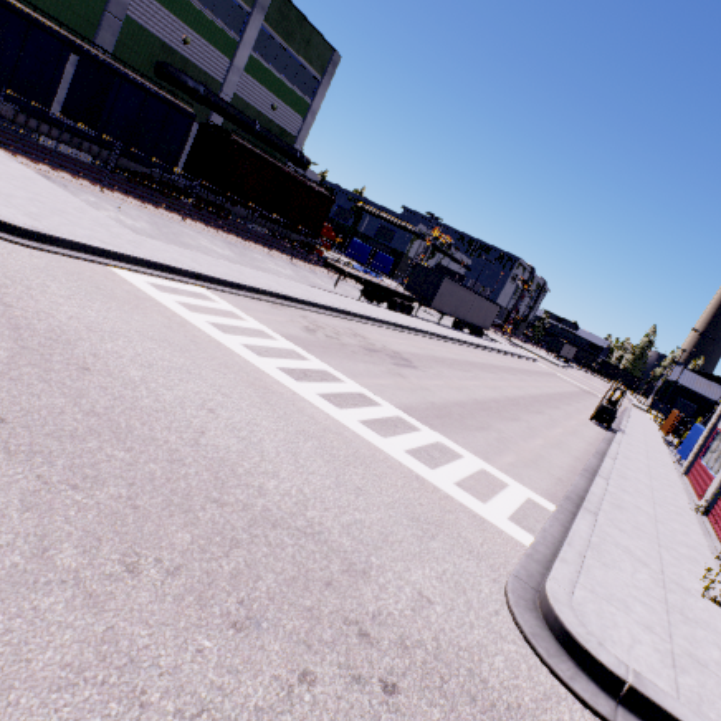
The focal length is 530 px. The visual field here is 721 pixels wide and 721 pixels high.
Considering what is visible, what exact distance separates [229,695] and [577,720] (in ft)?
10.3

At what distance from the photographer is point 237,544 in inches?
192

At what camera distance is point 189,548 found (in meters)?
4.58

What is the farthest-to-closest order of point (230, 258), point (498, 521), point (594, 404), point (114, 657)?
point (594, 404) → point (230, 258) → point (498, 521) → point (114, 657)

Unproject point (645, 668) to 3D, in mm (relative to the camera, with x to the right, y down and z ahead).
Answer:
(3001, 3241, 5232)

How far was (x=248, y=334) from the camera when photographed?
481 inches

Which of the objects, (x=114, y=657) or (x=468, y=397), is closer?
(x=114, y=657)

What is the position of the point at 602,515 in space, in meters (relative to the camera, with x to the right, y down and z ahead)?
(4.83, 3.08, 10.03)

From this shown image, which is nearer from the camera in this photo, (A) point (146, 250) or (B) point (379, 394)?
(B) point (379, 394)

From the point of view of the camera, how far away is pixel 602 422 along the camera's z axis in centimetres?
2674

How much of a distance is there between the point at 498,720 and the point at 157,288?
11.1 meters

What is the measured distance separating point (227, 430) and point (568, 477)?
9.39 metres

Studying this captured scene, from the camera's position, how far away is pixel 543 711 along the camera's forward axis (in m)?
4.41

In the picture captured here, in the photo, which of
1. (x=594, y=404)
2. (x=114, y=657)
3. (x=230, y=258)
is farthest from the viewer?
(x=594, y=404)

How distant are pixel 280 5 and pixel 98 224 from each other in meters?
28.6

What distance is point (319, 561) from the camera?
16.9ft

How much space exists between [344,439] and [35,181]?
47.4ft

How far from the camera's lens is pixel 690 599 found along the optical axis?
771 cm

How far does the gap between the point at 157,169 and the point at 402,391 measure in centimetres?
2199

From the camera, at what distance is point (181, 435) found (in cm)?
639

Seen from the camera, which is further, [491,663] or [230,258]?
[230,258]

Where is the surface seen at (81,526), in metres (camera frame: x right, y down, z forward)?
(-2.12, 1.29, 4.32)

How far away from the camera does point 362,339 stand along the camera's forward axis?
61.2 feet
